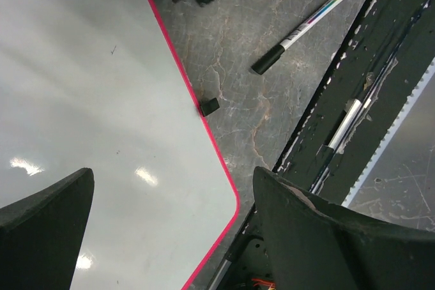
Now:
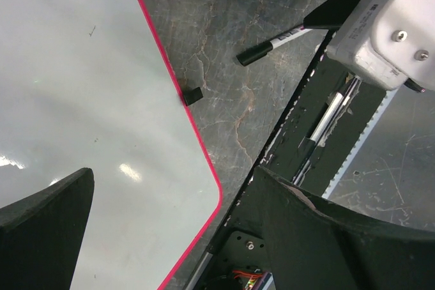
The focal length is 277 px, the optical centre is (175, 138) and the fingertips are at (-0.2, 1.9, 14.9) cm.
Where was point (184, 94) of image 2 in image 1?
[201, 105]
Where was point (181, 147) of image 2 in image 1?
[198, 155]
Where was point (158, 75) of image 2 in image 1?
[175, 86]
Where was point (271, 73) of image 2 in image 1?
[286, 82]
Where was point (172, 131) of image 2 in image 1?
[189, 140]
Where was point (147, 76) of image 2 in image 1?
[164, 88]
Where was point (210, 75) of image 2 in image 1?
[226, 85]
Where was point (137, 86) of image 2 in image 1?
[155, 98]
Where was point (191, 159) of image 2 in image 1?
[207, 166]
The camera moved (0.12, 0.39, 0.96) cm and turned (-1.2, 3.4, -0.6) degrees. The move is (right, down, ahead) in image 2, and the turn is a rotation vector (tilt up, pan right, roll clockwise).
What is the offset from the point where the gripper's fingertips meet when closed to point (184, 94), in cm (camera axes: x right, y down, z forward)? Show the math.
Match in image 1: (201, 105)
Lens distortion: small
Corrected for the turn = (201, 105) rotated by (1.2, -3.4, 0.6) degrees = (185, 99)
Parallax in y = 99 - 94 = 5 px, too small to triangulate
Depth ≈ 29.5 cm
Right of the camera = (x - centre x) × depth / focal length = (184 - 175) × 29.5 / 277 = 1.0 cm
Down from the camera = (y - centre y) × depth / focal length = (94 - 138) × 29.5 / 277 = -4.7 cm
Offset = (right, down, depth) - fingertips = (1.0, -4.7, 29.5) - (-0.2, 1.9, 14.9) = (1.2, -6.6, 14.6) cm
Between the fingers? no
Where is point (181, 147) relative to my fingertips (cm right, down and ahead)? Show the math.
Match in image 1: (198, 155)
Lens distortion: small
Corrected for the turn = (198, 155) rotated by (1.2, -3.4, 0.6) degrees = (181, 149)
Parallax in y = 149 - 147 = 2 px, too small to triangulate
Depth ≈ 30.2 cm
Right of the camera = (x - centre x) × depth / focal length = (181 - 175) × 30.2 / 277 = 0.7 cm
Down from the camera = (y - centre y) × depth / focal length = (147 - 138) × 30.2 / 277 = 1.0 cm
Offset = (right, down, depth) - fingertips = (0.7, 1.0, 30.2) - (-0.2, 1.9, 14.9) = (0.9, -0.9, 15.3) cm
Between the fingers? no
